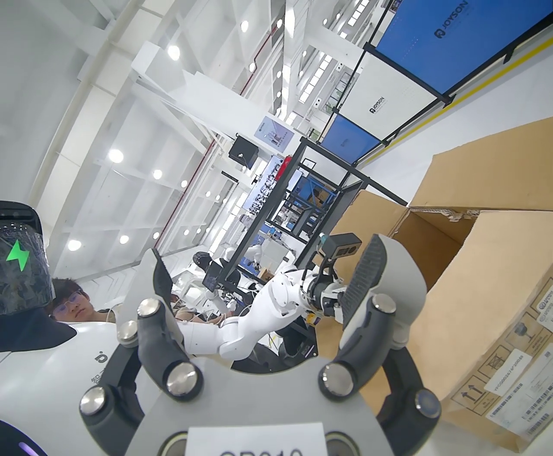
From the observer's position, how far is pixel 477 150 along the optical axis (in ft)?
1.009

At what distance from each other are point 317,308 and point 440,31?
267.0cm

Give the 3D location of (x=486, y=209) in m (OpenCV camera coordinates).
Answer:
(0.282, -0.026, 0.259)

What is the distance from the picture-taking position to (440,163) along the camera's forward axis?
386mm

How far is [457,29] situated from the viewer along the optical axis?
1530 millimetres

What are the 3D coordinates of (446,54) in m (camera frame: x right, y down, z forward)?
(1.646, -1.657, 1.772)

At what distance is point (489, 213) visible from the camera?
0.252 m

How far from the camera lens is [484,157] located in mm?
289

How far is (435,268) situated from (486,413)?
306 millimetres

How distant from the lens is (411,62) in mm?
2037

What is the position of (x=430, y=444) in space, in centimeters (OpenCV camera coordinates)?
(25.1, 34.3, 30.1)

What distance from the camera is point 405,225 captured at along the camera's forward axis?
1.495 feet

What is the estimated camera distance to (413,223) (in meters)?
0.453

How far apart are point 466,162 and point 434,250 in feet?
0.694

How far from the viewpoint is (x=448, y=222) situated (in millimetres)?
375
